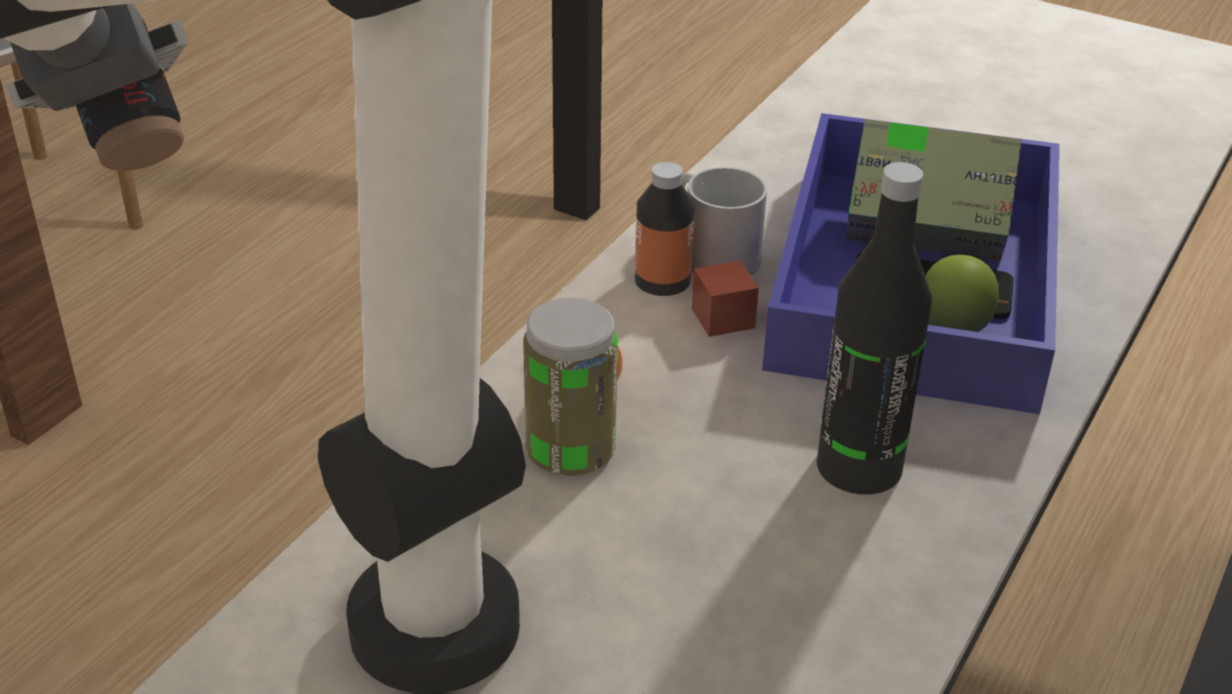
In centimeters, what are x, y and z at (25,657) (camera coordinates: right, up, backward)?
(-85.0, -44.7, -222.8)

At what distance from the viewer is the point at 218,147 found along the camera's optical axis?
338.0cm

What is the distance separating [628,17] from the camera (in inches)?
154.65

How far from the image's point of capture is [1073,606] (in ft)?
7.68

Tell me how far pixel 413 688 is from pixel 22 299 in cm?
157.7

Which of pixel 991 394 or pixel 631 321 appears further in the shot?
pixel 631 321

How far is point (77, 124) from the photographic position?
344.9cm

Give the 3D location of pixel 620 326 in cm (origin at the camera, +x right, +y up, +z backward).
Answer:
(0.5, 2.0, -152.8)

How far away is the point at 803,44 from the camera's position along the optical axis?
382.2 cm

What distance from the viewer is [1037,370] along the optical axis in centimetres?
140.2

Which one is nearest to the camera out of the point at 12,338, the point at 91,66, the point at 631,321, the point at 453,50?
the point at 453,50

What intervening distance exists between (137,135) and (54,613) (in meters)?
1.29

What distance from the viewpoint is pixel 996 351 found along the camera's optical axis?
4.594 ft

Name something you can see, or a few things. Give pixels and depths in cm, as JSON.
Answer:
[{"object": "block", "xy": [724, 298], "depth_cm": 149.3}, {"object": "bottle", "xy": [876, 348], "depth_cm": 124.4}]

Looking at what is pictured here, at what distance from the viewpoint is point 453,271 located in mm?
945

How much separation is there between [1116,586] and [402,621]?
1.54 m

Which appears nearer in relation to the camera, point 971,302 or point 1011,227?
point 971,302

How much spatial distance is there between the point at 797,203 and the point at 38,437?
1.58 metres
